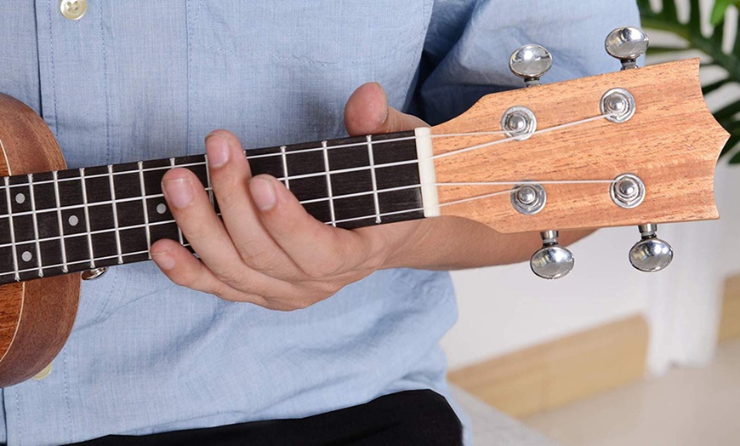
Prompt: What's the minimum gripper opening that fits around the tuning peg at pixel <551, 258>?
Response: 1.7 cm

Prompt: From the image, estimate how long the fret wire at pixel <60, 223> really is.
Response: 4.2 cm

